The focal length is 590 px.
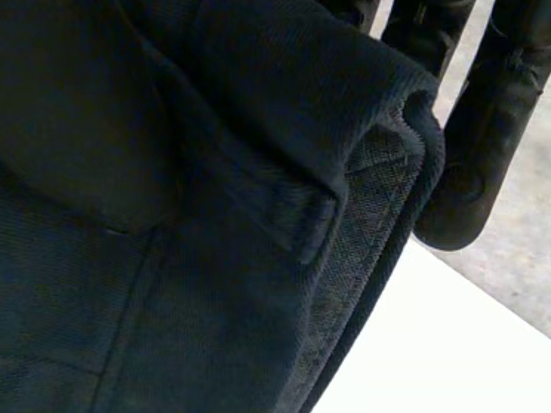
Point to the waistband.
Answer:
(375,193)

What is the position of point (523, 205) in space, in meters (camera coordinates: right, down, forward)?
(0.262, -0.001, 0.620)

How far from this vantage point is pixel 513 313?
0.643 metres

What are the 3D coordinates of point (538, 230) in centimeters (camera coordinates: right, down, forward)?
(27.8, 2.5, 61.9)

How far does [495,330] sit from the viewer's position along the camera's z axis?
22.49 inches

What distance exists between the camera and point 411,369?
0.418 metres

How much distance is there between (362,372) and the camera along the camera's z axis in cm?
38.0

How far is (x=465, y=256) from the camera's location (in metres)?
0.654

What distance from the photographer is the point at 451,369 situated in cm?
45.1

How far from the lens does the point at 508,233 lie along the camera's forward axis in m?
0.631

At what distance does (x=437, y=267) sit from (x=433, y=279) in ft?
0.149

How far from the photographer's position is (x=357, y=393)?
0.359 meters
